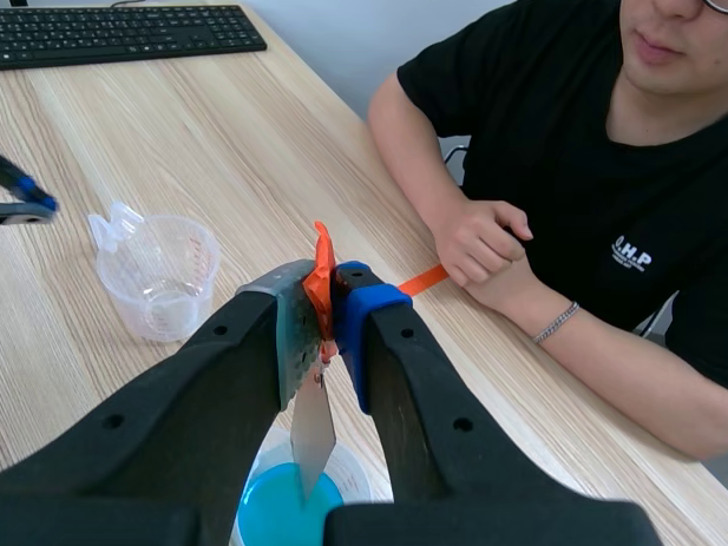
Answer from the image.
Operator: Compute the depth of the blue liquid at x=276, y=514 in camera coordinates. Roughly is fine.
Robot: 35 cm
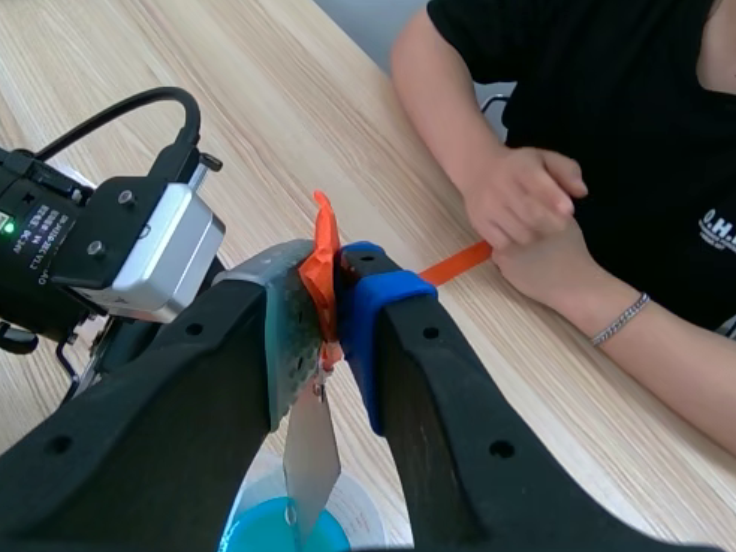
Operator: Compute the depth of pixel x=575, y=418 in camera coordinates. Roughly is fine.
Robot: 49 cm
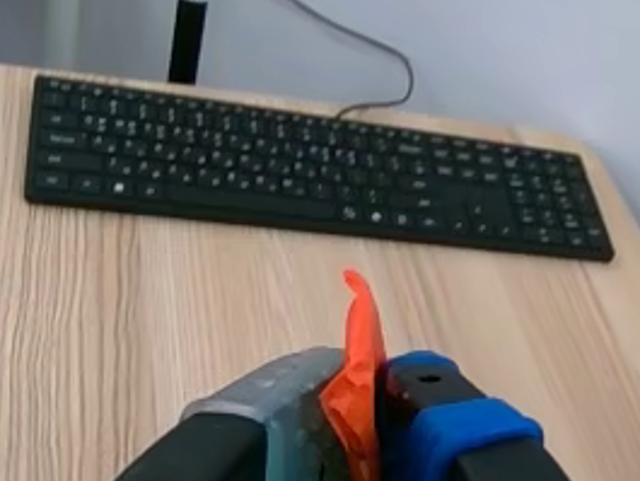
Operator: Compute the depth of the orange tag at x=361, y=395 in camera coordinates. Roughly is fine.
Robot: 12 cm
